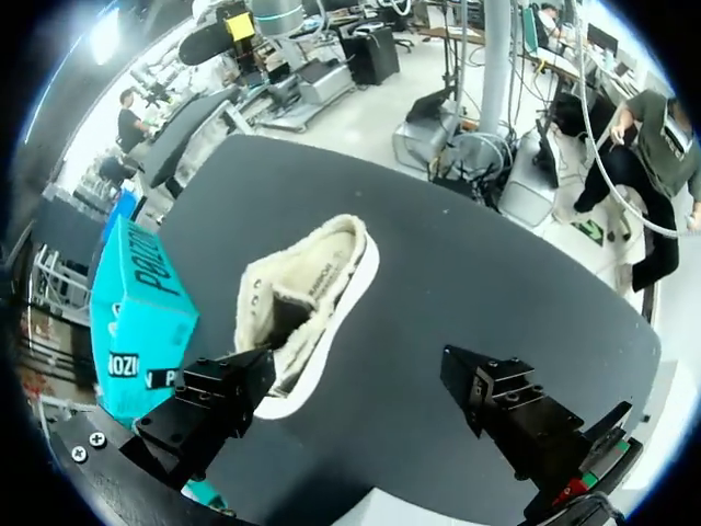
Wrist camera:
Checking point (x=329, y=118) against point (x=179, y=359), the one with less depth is point (x=179, y=359).
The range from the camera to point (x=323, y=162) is 37.0 cm.
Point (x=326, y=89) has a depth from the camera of 149.2 cm.
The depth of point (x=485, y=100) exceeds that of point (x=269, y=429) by 37.3 cm.
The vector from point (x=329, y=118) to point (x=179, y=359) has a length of 187.7 cm.
